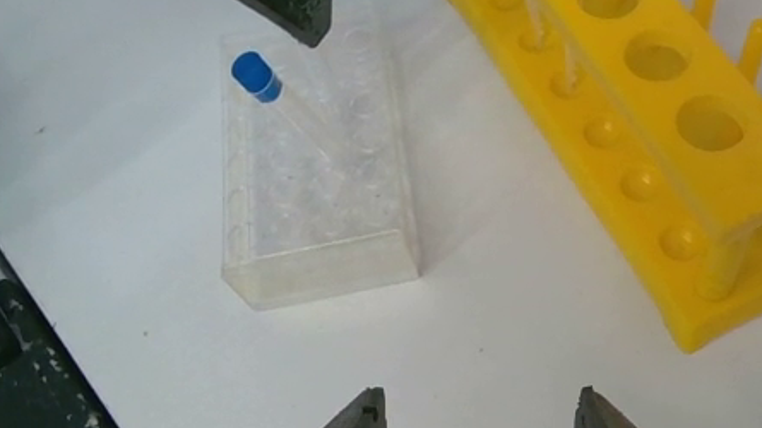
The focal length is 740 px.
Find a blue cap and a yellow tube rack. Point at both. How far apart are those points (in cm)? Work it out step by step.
Blue cap: at (254, 72), depth ≈ 26.7 cm
Yellow tube rack: at (692, 166), depth ≈ 22.5 cm
Gap in the image plane ≈ 15.4 cm
Depth gap = 26.7 − 22.5 = 4.2 cm
Total distance = √(gap in the image plane² + depth gap²) = √(15.4² + 4.2²) = 16.0 cm
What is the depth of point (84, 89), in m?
0.394
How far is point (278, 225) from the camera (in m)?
0.335
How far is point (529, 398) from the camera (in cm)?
29.6
